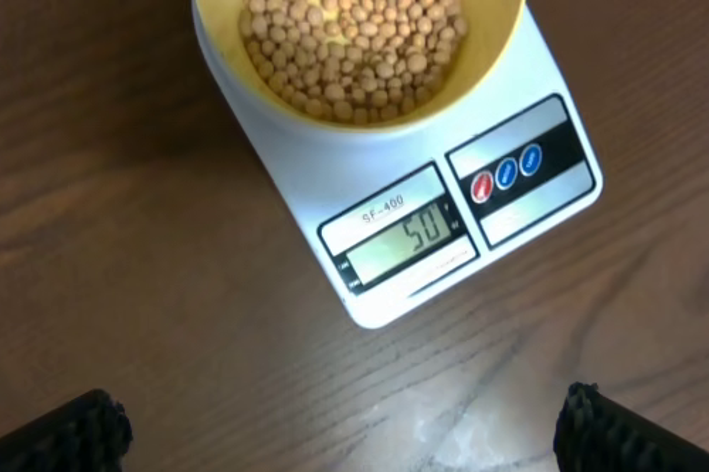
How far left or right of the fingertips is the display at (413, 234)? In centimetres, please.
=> 3.4 to the right
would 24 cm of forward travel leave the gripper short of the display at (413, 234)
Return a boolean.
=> false
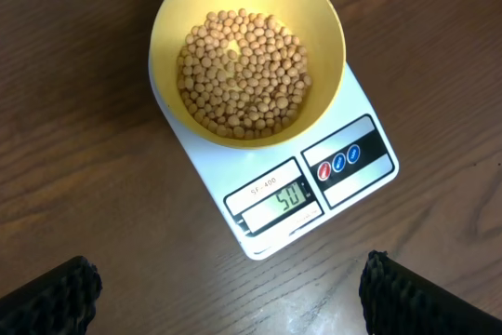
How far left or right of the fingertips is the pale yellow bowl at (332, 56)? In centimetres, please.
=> 6.6 to the right
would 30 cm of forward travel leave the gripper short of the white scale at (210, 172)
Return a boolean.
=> false
